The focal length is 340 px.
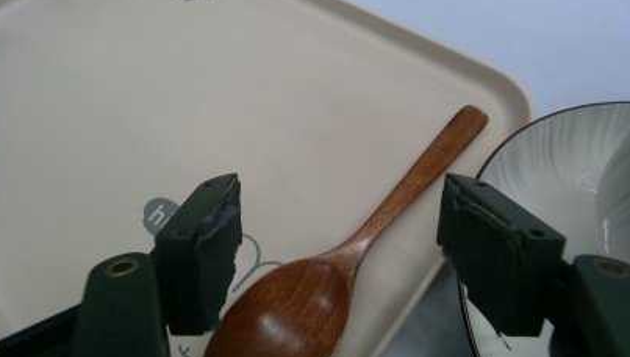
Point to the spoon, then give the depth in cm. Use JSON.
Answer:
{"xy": [357, 241], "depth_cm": 14.9}

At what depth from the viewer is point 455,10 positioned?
0.24m

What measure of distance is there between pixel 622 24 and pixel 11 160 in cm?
39.6

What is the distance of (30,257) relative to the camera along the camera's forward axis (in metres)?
0.17

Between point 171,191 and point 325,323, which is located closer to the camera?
point 325,323

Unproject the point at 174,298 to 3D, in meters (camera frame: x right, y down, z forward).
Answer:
(-0.029, 0.025, 0.070)

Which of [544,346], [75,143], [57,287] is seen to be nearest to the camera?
[544,346]

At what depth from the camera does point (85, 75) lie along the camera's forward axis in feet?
0.75

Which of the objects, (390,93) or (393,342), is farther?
(390,93)

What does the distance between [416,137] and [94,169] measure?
0.594 feet

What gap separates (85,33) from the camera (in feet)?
0.82

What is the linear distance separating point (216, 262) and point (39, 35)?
0.928 ft

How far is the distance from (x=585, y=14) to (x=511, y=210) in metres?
0.24

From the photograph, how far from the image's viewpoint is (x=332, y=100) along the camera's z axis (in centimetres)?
20.4

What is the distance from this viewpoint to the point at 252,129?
7.76 inches

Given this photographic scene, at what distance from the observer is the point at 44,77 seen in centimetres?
22.9

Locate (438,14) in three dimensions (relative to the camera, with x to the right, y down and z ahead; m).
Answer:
(0.089, -0.117, 0.243)

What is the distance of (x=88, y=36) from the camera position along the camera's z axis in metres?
0.25

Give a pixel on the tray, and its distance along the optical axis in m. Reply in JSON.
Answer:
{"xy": [136, 91], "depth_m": 0.218}
